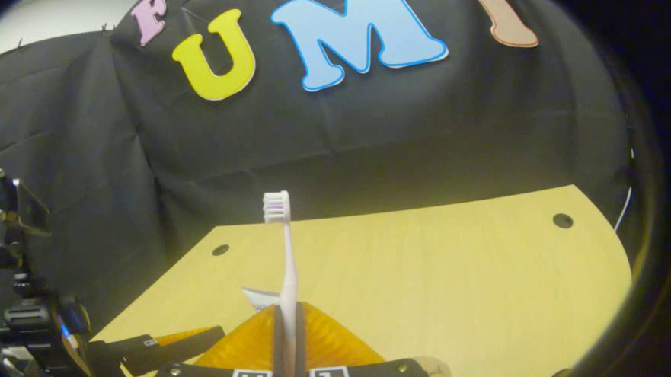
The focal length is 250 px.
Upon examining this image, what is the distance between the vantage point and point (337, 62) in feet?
1.70

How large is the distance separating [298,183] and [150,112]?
2.391 feet

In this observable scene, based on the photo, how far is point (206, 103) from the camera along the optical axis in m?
0.69

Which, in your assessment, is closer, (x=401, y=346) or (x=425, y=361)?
(x=425, y=361)

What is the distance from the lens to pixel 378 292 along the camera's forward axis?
37.7 centimetres

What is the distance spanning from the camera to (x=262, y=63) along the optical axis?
0.59 meters

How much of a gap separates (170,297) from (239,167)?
507mm

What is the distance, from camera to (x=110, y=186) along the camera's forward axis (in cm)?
67.6

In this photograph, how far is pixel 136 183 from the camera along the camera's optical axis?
790 millimetres

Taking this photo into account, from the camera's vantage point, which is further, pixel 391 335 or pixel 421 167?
pixel 421 167

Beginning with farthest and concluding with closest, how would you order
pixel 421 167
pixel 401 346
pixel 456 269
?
pixel 421 167, pixel 456 269, pixel 401 346

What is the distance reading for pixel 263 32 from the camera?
535mm

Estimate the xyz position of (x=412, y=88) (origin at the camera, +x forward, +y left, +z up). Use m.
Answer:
(0.478, -0.177, 0.245)

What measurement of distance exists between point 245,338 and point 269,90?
0.68 m

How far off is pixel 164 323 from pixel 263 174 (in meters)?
0.57

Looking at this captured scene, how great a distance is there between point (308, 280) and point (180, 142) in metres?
0.74

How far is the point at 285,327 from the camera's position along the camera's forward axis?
11.1 cm

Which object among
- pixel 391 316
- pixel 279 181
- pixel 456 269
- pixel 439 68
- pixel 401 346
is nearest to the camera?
pixel 401 346

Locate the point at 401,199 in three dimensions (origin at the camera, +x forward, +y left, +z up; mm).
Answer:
(611, -171, -29)

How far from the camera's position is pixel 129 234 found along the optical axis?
703 millimetres

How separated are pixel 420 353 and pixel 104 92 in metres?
1.43

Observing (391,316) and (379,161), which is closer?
(391,316)

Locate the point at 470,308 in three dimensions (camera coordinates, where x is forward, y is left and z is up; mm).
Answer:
(282, -212, -190)
